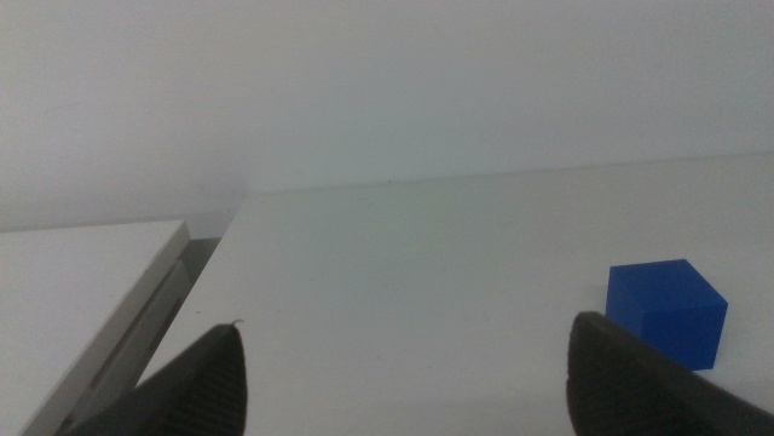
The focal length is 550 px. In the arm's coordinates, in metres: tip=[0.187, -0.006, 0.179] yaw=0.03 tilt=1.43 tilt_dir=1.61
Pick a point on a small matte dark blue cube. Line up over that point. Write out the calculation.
Small matte dark blue cube: at (668, 307)
Where the gripper would land: below the image
Gap right in the image ≈ 0.151 m
Gap up in the image ≈ 0.162 m
Image right, in the arm's axes = (cos(yaw), sin(yaw)) = (cos(0.03), sin(0.03)) = (1.000, 0.030)
Image up, in the arm's axes = (-sin(yaw), cos(yaw)) = (-0.030, 1.000)
Move = gap right × image right + gap up × image up = 0.151 × (1.000, 0.030) + 0.162 × (-0.030, 1.000) = (0.146, 0.167) m
Target = tip + move = (0.187, -0.006) + (0.146, 0.167) = (0.333, 0.161) m
Length of the move = √(0.146² + 0.167²) = 0.222 m
Lined up already (within 0.02 m)? 0.222 ≥ 0.02, so no
